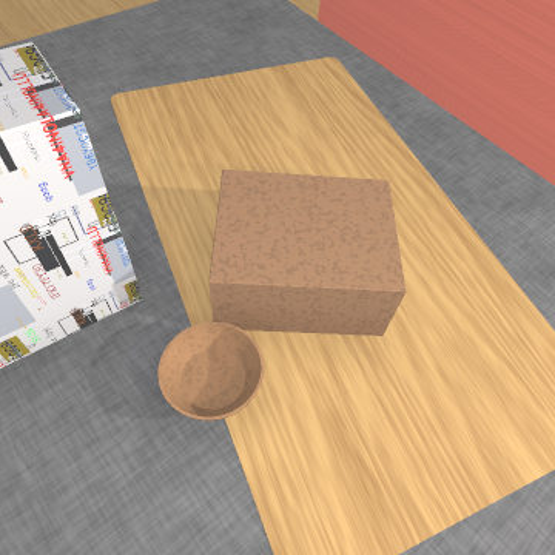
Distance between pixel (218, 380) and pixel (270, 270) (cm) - 10.0 centimeters
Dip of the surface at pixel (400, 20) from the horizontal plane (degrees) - 90°
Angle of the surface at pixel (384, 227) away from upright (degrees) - 90°
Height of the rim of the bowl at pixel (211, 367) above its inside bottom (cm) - 2.0 centimeters
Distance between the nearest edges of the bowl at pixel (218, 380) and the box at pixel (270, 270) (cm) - 0.7 centimeters
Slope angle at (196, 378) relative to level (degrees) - 0°
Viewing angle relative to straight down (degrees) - 34°
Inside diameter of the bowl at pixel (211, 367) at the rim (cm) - 7.6 centimeters
